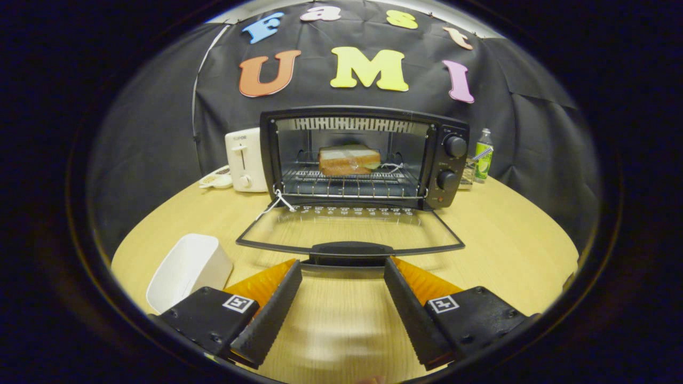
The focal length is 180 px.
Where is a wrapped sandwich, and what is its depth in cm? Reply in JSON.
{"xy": [349, 159], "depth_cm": 27.9}
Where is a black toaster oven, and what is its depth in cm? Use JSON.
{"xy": [451, 160], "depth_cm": 24.6}
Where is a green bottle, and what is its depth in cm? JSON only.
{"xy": [483, 156], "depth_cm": 34.0}
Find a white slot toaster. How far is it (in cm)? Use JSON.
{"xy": [244, 159], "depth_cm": 32.6}
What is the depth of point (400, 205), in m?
0.302
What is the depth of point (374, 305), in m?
0.146
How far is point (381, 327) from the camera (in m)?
0.118
